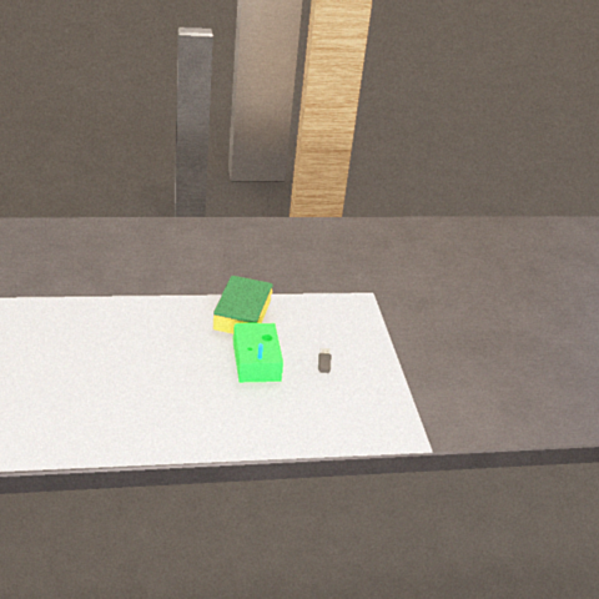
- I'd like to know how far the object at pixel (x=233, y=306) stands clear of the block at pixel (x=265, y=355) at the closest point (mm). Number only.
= 5
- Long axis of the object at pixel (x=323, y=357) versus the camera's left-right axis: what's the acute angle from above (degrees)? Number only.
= 88
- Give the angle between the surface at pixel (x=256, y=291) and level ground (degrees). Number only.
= 0
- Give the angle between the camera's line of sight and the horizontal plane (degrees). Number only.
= 35
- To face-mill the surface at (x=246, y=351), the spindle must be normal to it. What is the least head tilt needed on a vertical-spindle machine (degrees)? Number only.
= 0
